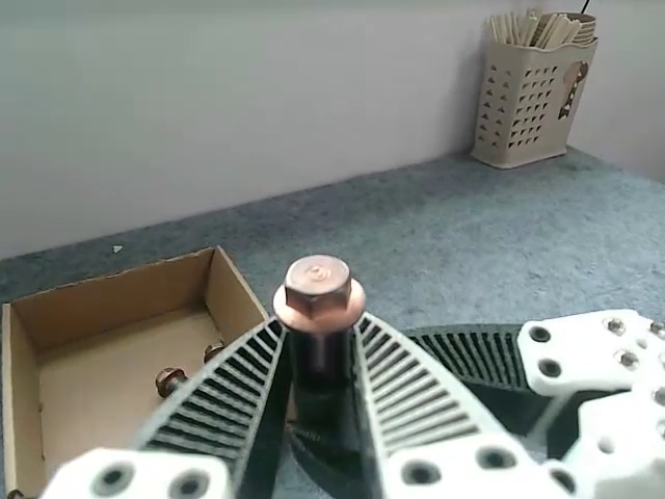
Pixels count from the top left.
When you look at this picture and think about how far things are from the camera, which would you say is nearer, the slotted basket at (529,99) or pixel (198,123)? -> pixel (198,123)
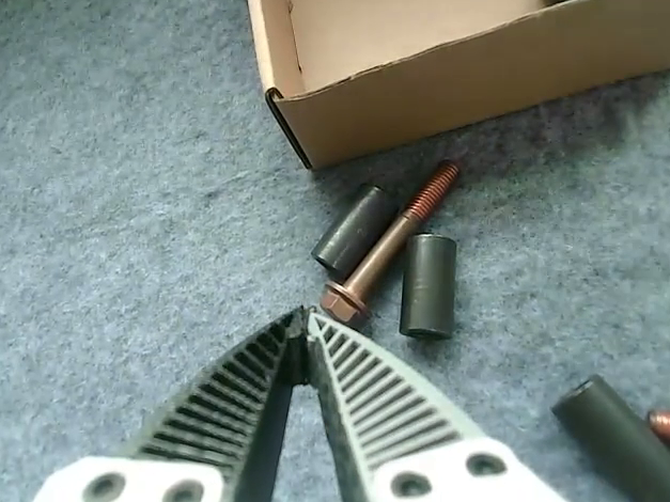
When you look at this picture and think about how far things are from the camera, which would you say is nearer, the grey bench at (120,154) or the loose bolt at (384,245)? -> the loose bolt
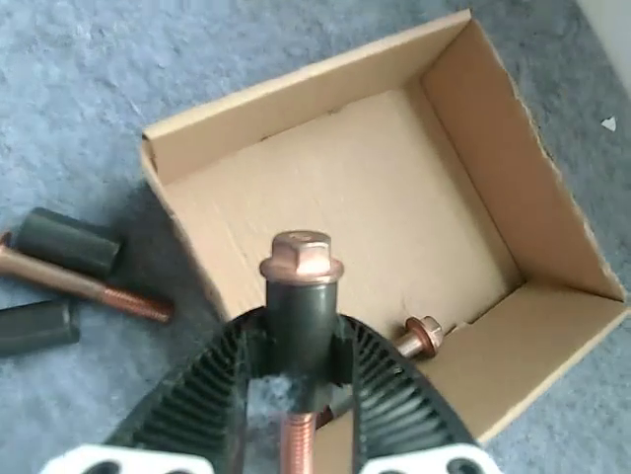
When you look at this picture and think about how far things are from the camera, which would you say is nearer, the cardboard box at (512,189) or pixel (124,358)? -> pixel (124,358)
